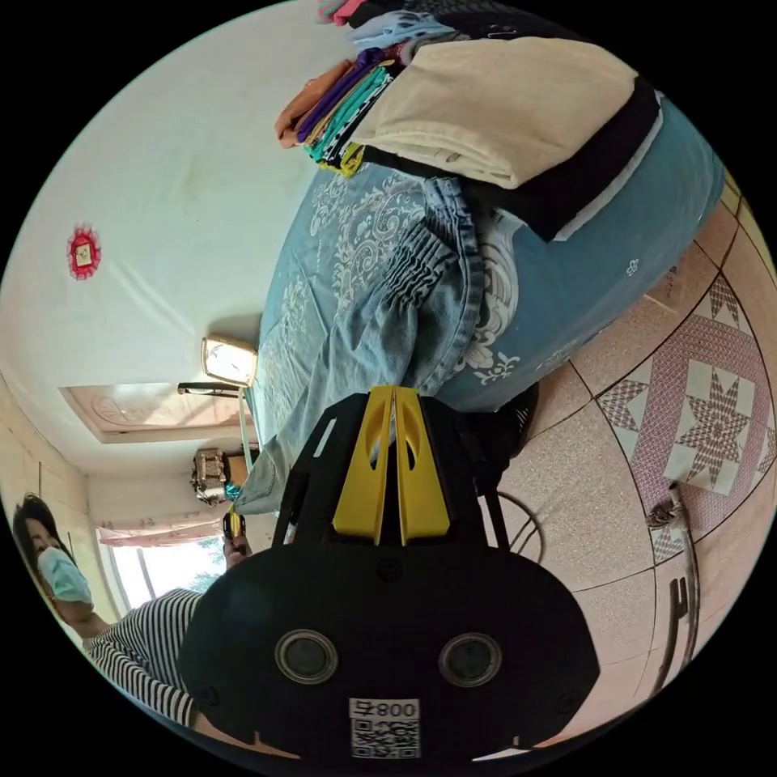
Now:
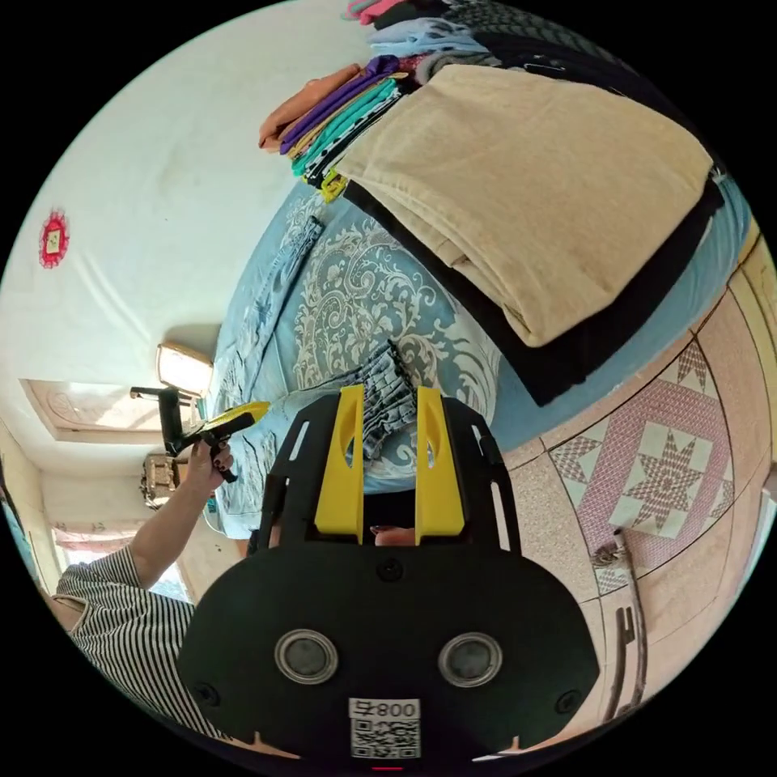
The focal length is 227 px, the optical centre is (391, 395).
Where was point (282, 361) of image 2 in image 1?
[322, 317]
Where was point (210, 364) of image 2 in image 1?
[255, 352]
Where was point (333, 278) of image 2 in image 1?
[362, 232]
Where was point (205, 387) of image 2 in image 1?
[252, 375]
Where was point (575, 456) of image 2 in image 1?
[623, 402]
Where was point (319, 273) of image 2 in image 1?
[349, 233]
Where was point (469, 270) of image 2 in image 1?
[460, 163]
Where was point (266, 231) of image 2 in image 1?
[295, 219]
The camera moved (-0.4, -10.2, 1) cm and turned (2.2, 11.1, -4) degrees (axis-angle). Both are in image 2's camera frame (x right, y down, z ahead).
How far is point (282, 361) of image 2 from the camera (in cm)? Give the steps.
In image 1: (322, 317)
Lens distortion: too large to triangulate
Depth ~ 45.9 cm
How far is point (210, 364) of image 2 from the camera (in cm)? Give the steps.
In image 1: (255, 352)
Lens distortion: too large to triangulate
Depth ~ 99.7 cm
